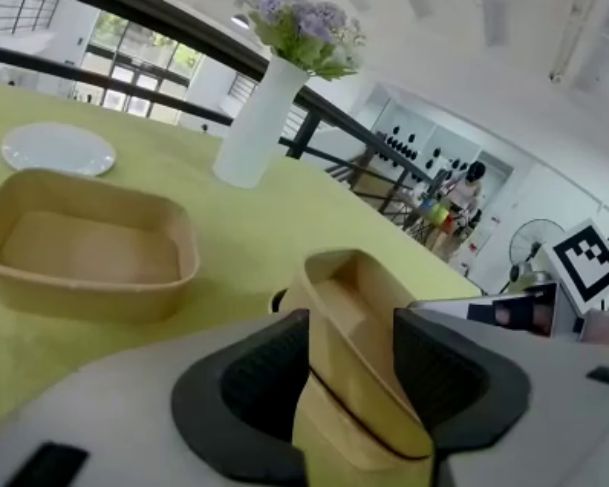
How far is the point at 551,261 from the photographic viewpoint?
117 mm

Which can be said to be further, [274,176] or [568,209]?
[568,209]

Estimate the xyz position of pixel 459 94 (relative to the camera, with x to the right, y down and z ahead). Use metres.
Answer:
(2.357, -2.267, 2.546)

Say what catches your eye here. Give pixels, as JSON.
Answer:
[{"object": "white plate", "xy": [57, 146]}, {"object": "container", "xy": [355, 326]}]

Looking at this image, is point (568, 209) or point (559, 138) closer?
point (559, 138)

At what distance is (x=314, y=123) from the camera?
2.903 ft

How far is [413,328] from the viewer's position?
9.4cm

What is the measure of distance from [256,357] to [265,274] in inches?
7.58

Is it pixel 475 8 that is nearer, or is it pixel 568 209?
pixel 475 8

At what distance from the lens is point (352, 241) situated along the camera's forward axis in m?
0.469

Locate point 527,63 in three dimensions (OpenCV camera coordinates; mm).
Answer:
(3142, -2494, 1678)

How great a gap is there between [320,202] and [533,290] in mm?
471

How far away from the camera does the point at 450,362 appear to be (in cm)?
6.6

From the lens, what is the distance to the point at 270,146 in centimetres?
39.5

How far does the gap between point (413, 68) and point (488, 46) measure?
1.344 metres

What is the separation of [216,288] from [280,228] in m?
0.169

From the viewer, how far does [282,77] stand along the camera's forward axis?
318 millimetres

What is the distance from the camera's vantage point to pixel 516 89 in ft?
6.355
